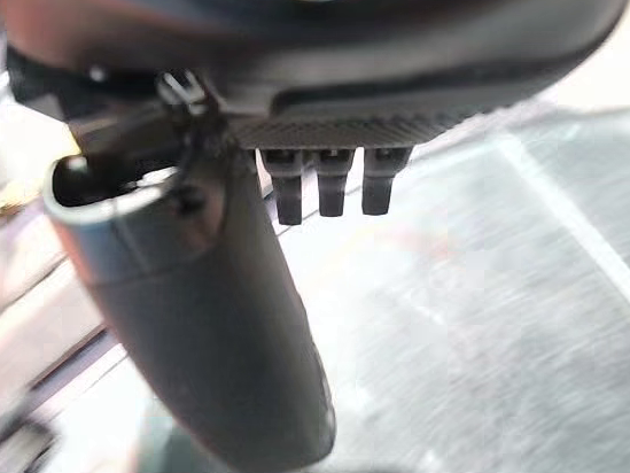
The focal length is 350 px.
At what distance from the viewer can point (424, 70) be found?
0.05m

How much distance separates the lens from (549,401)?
87 millimetres

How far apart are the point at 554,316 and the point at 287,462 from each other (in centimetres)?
8.1

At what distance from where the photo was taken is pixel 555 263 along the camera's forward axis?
0.11 meters

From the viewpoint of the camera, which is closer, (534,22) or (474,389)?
(534,22)

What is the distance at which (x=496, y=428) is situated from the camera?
90 millimetres

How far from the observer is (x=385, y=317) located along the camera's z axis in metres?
0.14

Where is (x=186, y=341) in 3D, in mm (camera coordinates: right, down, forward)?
(-22, 18, 57)

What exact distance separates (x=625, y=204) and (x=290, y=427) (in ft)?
0.37

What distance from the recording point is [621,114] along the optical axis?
0.12 m

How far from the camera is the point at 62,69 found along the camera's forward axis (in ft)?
0.15

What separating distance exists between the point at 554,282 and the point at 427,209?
0.208 feet

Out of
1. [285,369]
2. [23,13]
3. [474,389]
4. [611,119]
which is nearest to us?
[23,13]

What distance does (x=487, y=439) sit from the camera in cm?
8.9

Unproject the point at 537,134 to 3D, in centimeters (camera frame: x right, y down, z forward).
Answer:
(8.9, -4.1, 14.6)

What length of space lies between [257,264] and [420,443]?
7.7cm

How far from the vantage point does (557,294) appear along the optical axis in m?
0.10

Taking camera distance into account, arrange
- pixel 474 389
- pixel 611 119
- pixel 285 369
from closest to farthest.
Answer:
pixel 285 369
pixel 474 389
pixel 611 119

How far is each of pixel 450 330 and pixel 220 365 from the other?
0.08 m

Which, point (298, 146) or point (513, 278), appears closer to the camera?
point (298, 146)

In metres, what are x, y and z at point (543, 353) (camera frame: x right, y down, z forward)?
(0.060, 0.031, 0.094)

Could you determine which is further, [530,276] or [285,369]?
[530,276]
